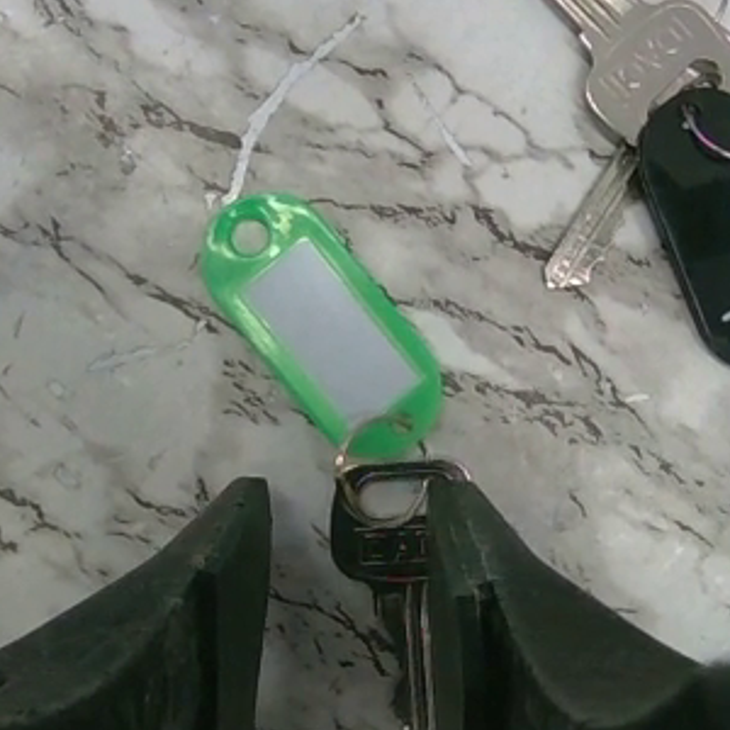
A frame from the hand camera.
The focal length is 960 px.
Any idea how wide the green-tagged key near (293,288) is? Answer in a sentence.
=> The real-world width of the green-tagged key near (293,288) is close to 2.2 centimeters.
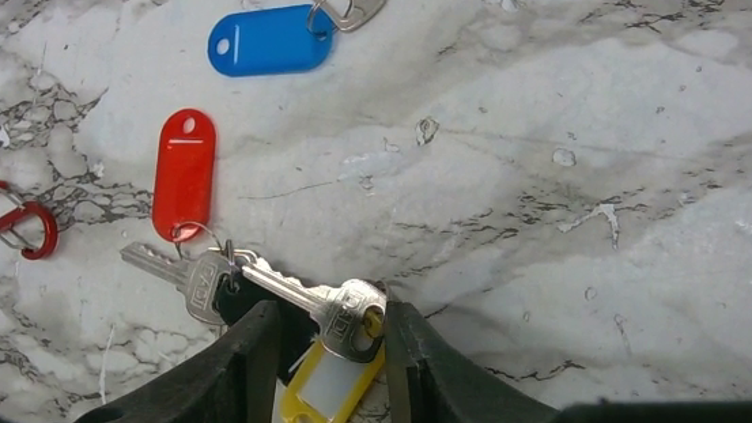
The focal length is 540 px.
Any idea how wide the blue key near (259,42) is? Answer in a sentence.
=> The real-world width of the blue key near (259,42) is close to 2.2 centimeters.
